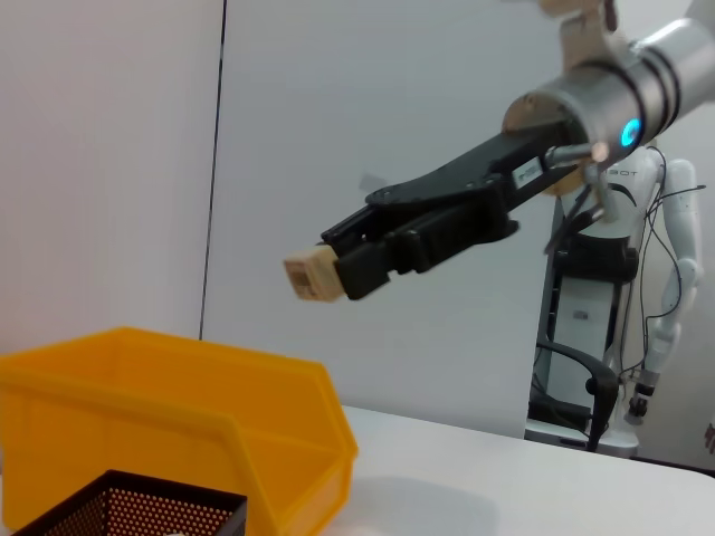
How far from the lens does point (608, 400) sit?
1384 millimetres

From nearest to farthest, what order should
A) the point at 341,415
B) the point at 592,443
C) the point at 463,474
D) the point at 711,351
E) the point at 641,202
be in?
1. the point at 341,415
2. the point at 463,474
3. the point at 592,443
4. the point at 641,202
5. the point at 711,351

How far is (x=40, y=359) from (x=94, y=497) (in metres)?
0.194

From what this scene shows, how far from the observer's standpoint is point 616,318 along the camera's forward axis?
2.381 metres

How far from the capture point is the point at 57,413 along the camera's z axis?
42.6 centimetres

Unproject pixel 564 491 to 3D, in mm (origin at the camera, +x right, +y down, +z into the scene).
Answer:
(193, 199, 617)

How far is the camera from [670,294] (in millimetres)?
2169

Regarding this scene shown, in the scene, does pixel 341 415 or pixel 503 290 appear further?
pixel 503 290

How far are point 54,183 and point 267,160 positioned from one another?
0.283 meters

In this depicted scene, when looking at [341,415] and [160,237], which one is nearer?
[341,415]

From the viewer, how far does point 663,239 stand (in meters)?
2.364

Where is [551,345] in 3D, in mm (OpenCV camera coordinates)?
(457, 170, 1551)

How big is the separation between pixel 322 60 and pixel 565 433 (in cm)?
188.1

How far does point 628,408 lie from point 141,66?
2.115m

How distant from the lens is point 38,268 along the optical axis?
57.7cm

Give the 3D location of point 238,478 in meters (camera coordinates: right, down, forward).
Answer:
(-0.063, 0.118, 0.387)

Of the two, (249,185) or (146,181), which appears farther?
(249,185)

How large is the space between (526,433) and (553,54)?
1868 mm

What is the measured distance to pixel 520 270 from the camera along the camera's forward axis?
75.4cm

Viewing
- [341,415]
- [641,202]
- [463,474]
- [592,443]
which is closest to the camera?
[341,415]

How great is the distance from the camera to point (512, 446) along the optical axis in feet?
2.358

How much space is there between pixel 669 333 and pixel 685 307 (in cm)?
9.4

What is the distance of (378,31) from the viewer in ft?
2.508
